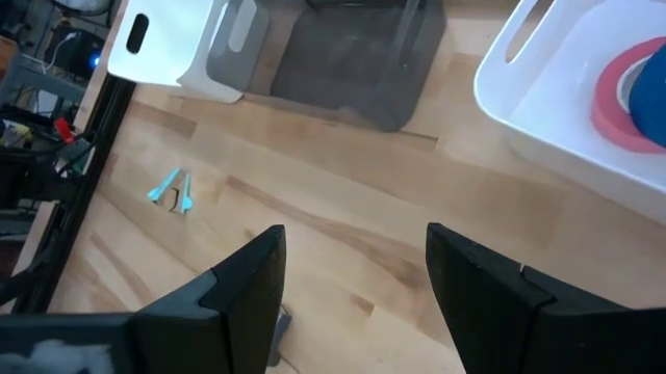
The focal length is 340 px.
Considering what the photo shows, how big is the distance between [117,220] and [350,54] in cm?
42.3

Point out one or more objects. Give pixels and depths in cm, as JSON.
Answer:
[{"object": "white bin", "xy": [541, 94], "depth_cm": 24.1}, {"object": "pink tape roll", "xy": [624, 96], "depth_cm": 19.3}]

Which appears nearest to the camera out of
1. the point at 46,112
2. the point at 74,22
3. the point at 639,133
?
the point at 639,133

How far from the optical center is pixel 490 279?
7.1 centimetres

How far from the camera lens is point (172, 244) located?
426 millimetres

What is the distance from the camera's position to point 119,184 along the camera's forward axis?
0.525 metres

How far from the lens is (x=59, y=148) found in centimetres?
53.9

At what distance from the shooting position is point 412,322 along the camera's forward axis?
258mm

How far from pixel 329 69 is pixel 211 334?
0.329m

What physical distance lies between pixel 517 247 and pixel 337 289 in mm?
146

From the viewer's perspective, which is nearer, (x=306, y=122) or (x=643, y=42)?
(x=643, y=42)

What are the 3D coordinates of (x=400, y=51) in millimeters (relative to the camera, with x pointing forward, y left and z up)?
(230, -47, 92)

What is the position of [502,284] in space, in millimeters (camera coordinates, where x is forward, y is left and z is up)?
(67, -34, -20)

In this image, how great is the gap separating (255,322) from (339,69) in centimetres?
30.8

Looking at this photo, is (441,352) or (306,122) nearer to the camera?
(441,352)

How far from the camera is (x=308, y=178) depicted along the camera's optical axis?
33.6 cm

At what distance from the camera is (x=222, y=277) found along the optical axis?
70 mm

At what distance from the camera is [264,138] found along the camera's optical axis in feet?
1.244
